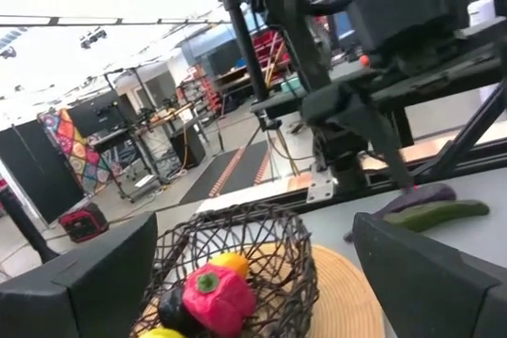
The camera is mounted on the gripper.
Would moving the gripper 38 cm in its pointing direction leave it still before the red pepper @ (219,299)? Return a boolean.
False
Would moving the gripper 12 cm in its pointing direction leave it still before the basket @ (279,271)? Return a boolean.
True
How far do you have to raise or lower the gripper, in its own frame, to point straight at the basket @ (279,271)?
In the end effector's frame, the vertical correction needed to align with the basket @ (279,271) is 23.3 cm down.
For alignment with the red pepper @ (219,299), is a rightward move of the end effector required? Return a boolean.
False
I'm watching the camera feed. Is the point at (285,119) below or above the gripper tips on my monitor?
In the photo, the point at (285,119) is above the gripper tips.
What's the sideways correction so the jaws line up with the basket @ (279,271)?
Looks like 6.2 cm right.
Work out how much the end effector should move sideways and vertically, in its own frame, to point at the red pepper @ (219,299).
Move the gripper 2.2 cm left and 19.7 cm down.
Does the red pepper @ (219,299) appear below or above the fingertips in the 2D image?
In the 2D image, the red pepper @ (219,299) is below the fingertips.
